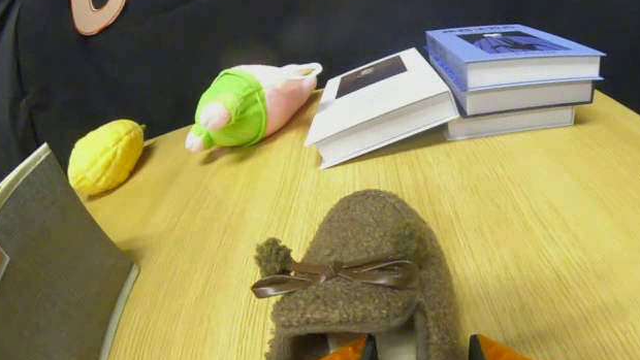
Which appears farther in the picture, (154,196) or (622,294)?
(154,196)

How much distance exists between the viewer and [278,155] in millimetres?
465

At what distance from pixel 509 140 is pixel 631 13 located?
2.064 ft

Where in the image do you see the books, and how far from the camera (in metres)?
(471, 79), 0.296 metres

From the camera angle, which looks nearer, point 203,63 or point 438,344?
point 438,344

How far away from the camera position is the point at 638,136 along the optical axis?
0.249 m

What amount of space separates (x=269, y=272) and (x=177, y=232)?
0.264 metres

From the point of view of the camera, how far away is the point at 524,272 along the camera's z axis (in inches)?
6.91

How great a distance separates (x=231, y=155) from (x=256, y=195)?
0.517ft

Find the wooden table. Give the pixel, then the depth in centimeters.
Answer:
(632, 231), 16.0 centimeters

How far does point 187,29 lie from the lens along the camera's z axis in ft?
2.275

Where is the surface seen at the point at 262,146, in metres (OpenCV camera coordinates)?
(-0.089, -0.057, 0.508)

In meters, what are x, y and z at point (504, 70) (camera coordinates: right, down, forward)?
(0.173, -0.130, 0.284)

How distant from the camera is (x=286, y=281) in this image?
0.148m

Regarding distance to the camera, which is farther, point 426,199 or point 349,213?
point 426,199

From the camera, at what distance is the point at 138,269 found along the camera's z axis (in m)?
0.327

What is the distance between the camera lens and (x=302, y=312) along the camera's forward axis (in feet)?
0.432

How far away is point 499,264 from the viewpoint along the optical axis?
190mm

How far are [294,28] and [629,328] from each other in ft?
2.550
